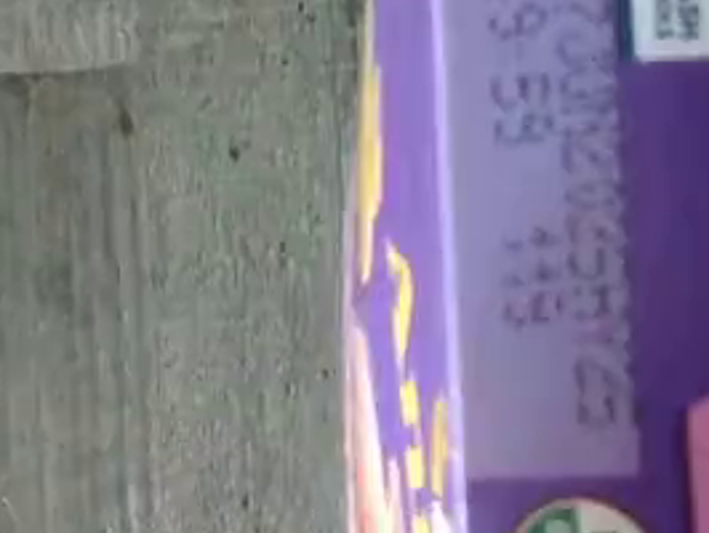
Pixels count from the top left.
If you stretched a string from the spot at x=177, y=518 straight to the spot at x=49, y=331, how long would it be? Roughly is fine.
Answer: 7 centimetres
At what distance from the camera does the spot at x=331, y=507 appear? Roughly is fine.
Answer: 47 centimetres
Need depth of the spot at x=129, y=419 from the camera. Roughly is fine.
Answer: 47 centimetres
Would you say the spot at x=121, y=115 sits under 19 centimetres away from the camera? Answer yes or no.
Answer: no
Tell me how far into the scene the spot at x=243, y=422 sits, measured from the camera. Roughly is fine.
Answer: 47 centimetres
